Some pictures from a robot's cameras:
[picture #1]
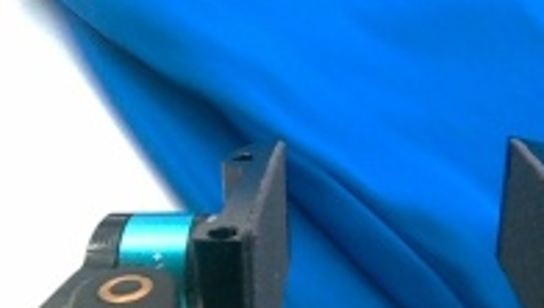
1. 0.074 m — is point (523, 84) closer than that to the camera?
no
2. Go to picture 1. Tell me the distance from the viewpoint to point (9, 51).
0.177 m
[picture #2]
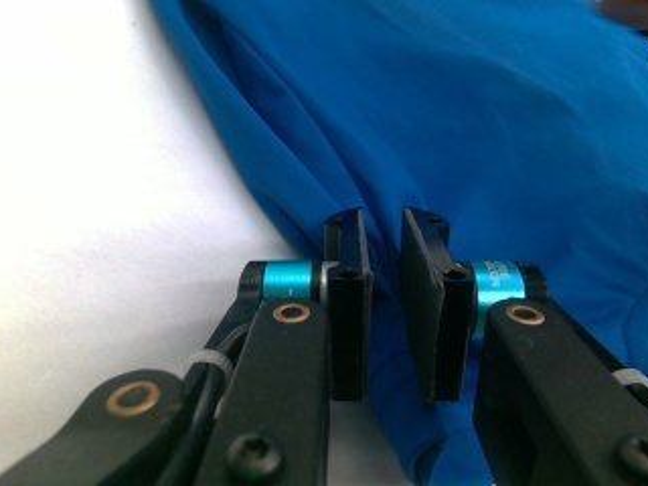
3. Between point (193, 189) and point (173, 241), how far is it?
0.017 m
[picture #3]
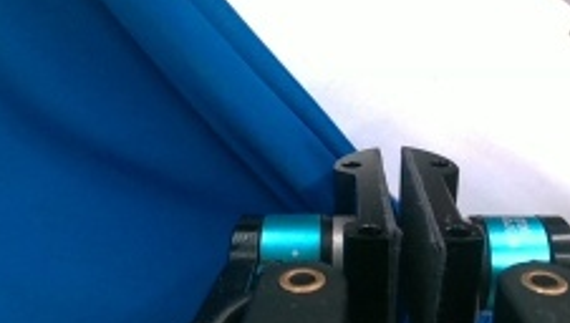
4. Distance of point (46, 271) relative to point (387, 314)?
0.103 m
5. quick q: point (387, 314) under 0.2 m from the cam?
yes
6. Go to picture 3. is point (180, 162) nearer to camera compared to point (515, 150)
yes
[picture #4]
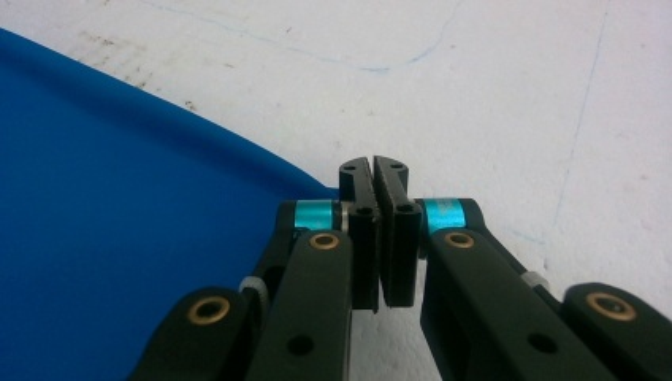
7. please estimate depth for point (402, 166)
0.103 m
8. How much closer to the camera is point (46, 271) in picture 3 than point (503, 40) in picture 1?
0.036 m
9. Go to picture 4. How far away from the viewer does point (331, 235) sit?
0.076 m
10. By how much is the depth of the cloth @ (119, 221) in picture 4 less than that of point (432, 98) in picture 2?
0.041 m
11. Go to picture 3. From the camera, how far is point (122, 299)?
0.155 m
